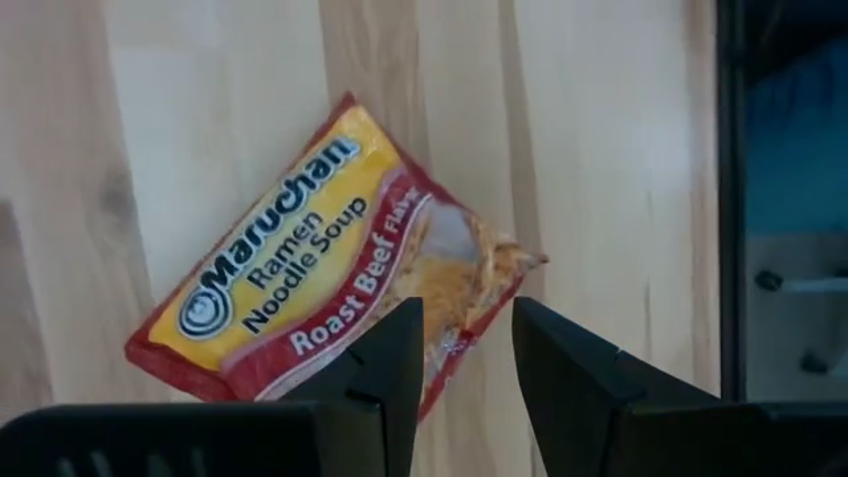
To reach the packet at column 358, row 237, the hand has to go left.
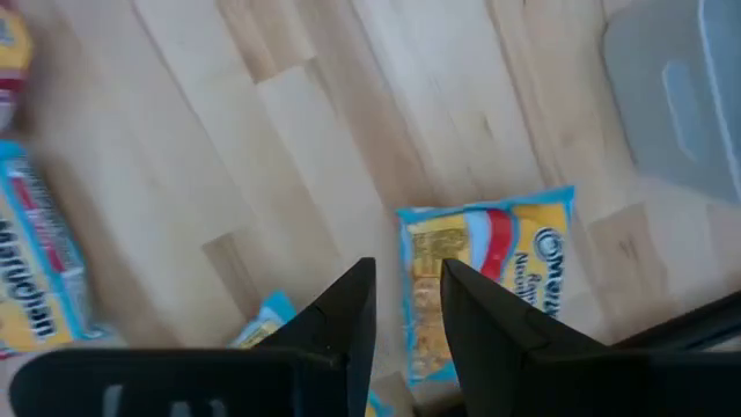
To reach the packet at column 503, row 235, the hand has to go right.
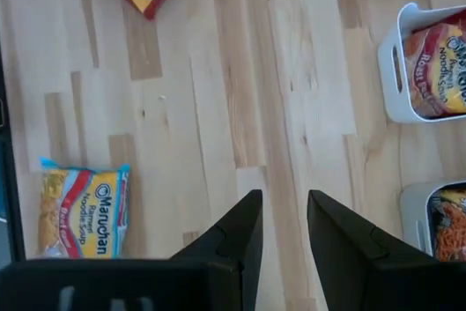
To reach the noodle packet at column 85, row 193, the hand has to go left.
